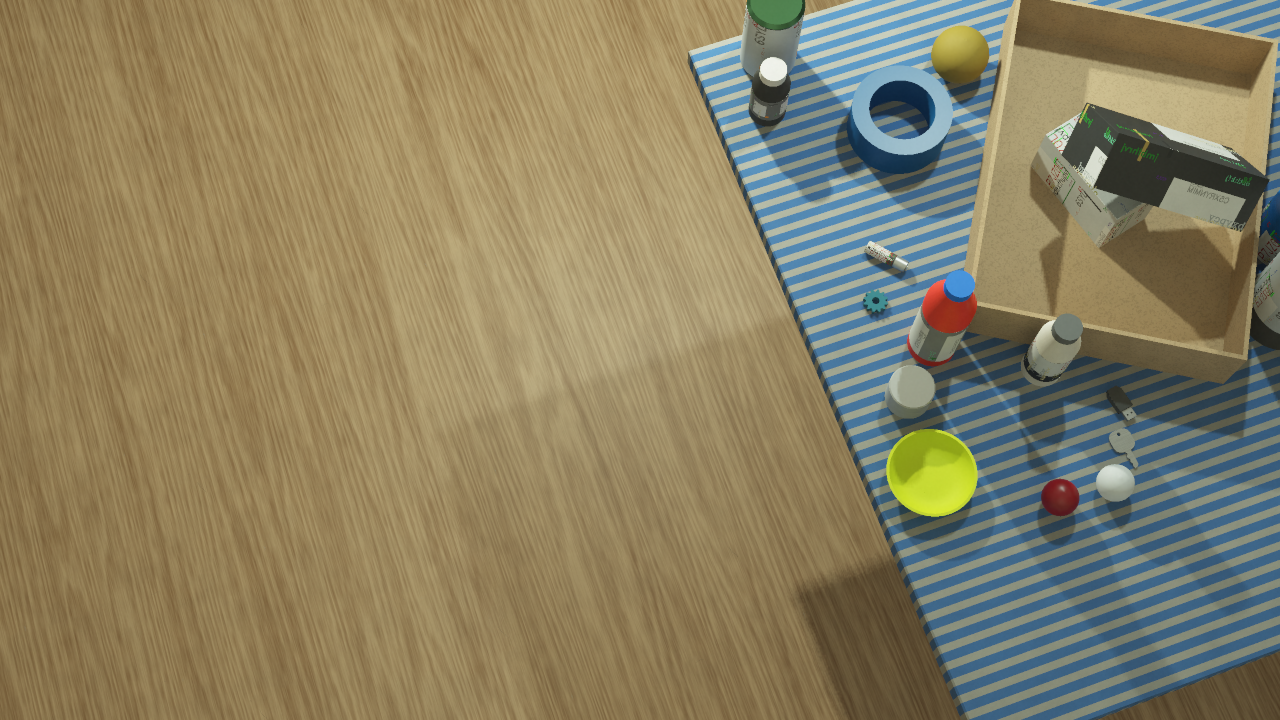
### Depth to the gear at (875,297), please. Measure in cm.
187

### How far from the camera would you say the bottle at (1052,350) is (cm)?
176

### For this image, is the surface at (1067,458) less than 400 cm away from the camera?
yes

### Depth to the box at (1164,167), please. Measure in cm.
174

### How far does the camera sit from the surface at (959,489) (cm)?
179

